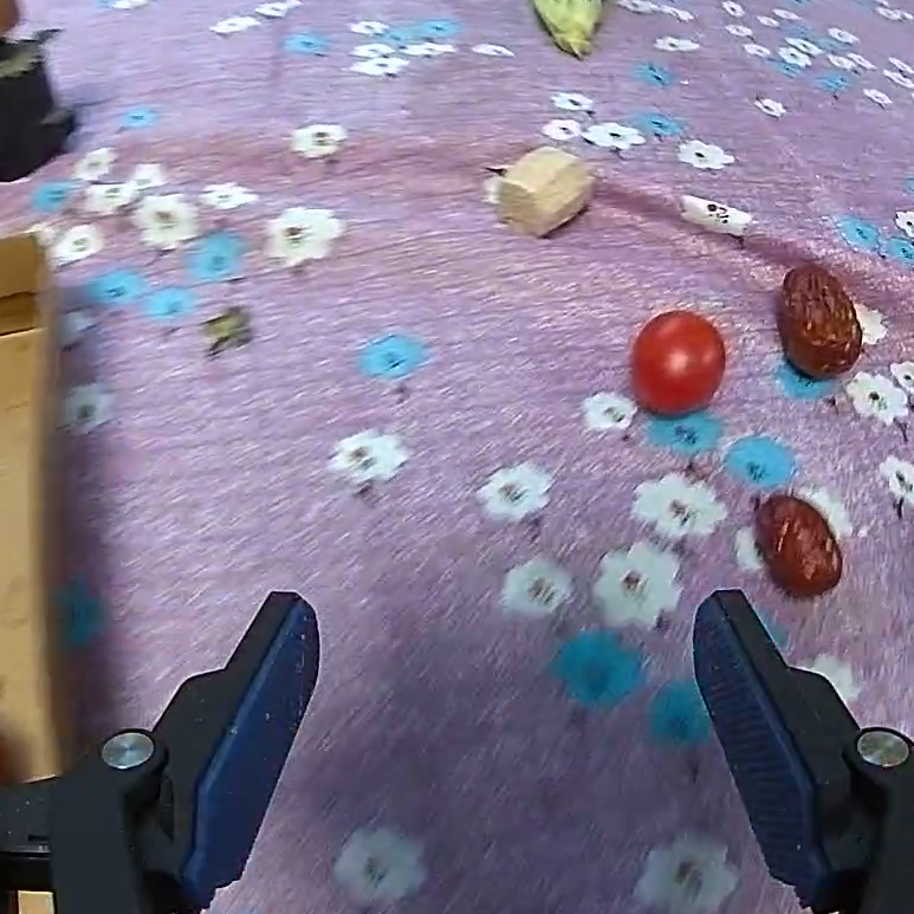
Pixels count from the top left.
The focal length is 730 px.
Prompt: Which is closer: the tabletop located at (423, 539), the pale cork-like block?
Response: the tabletop

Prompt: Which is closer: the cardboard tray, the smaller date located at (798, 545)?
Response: the cardboard tray

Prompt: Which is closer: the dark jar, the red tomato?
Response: the red tomato

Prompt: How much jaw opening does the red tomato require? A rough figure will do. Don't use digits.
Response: thirty millimetres

